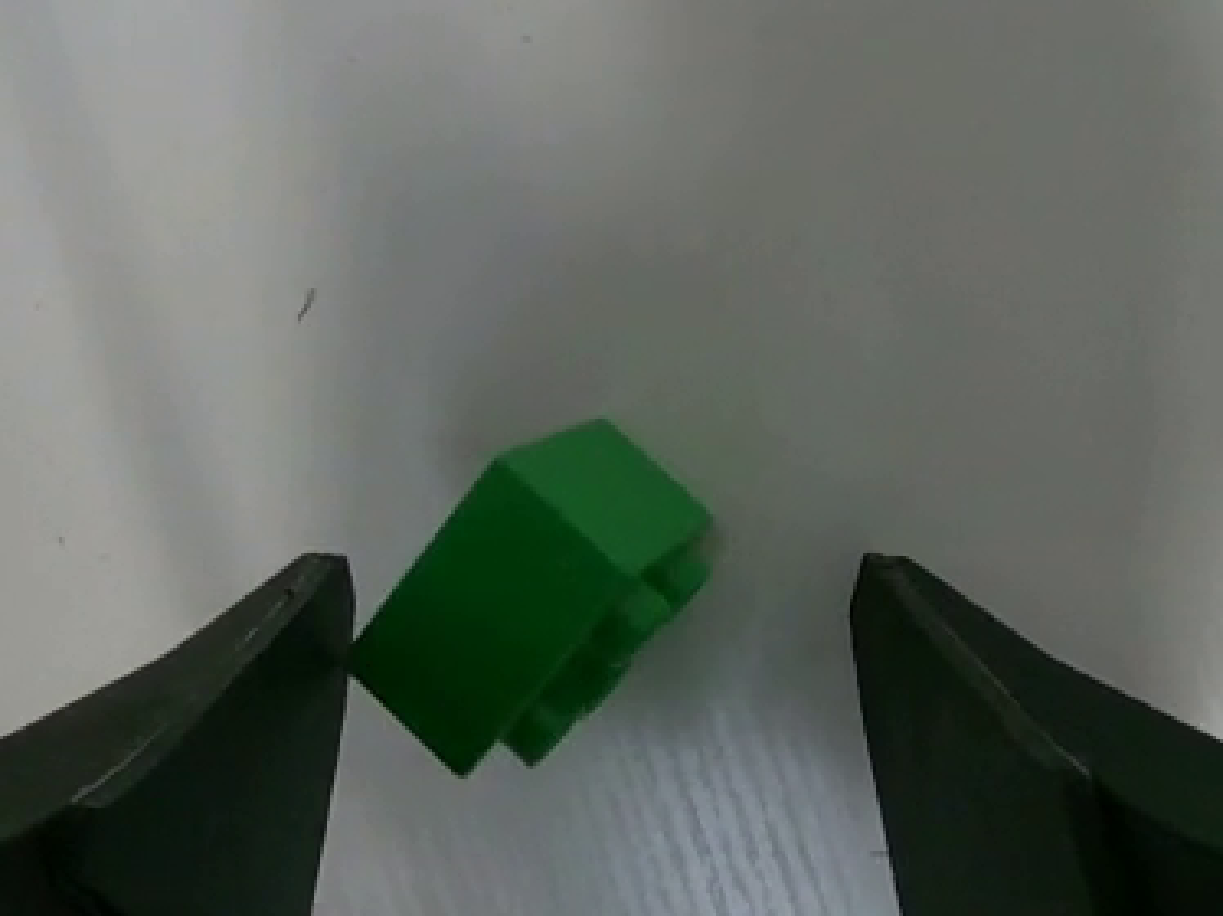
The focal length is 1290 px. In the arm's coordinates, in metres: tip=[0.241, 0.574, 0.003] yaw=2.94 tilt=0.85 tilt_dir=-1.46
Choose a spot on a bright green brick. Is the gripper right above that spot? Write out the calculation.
Bright green brick: pixel (560, 561)
Where the gripper would land: (601, 582)
Offset right in the picture ≈ 0.002 m
Offset up in the picture ≈ 0.005 m
Picture right, in the arm's axes = (cos(yaw), sin(yaw)) = (cos(2.94), sin(2.94)) = (-0.980, 0.200)
Picture up, in the arm's axes = (-sin(yaw), cos(yaw)) = (-0.200, -0.980)
Move = offset right × picture right + offset up × picture up = 0.002 × (-0.980, 0.200) + 0.005 × (-0.200, -0.980) = (-0.003, -0.004) m
Goal = tip + move = (0.241, 0.574) + (-0.003, -0.004) = (0.238, 0.570) m
Length of the move = √((-0.003)² + (-0.004)²) = 0.005 m
Lined up (within 0.02 m)? 0.005 < 0.02, so yes
